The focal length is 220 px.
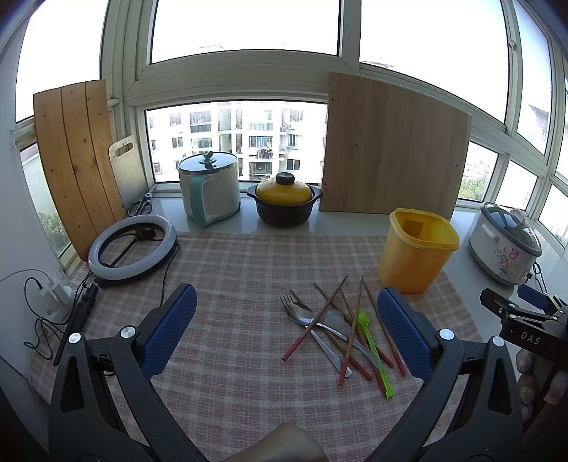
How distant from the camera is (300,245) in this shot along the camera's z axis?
1.687 feet

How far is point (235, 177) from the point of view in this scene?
568mm

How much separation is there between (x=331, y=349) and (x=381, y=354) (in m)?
0.084

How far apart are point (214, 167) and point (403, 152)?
1.771ft

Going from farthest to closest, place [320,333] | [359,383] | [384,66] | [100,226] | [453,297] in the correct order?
1. [384,66]
2. [100,226]
3. [453,297]
4. [320,333]
5. [359,383]

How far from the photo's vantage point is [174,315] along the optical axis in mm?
83

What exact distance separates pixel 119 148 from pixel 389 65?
89.1 cm

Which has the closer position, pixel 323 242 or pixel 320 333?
pixel 320 333

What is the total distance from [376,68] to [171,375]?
876 mm

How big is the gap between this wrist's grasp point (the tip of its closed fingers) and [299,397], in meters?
0.227

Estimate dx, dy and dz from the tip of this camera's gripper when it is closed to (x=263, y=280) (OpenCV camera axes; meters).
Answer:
(-0.041, 0.070, 0.289)

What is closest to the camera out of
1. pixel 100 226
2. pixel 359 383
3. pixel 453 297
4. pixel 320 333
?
pixel 359 383

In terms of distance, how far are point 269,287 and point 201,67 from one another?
0.598m

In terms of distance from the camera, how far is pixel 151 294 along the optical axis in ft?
1.177

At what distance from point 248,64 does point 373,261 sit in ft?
1.971

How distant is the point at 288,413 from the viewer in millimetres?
214

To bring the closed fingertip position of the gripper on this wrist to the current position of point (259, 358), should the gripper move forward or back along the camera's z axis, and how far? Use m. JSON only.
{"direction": "forward", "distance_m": 0.156}

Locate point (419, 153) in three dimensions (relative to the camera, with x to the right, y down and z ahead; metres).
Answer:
(0.424, -0.232, 0.569)

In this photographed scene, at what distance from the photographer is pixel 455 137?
53.6cm

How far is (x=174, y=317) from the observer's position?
84mm

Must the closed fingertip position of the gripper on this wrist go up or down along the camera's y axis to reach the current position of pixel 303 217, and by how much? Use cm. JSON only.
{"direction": "up", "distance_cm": 6.0}

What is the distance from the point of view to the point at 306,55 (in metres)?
0.460

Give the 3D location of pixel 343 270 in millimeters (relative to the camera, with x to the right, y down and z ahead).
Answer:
(125, 93, 450)

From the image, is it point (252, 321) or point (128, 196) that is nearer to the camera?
point (252, 321)

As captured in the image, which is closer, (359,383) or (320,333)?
(359,383)

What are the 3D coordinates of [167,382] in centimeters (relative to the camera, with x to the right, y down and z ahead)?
(-17.3, 22.8, 22.8)

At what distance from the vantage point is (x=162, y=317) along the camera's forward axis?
0.251ft
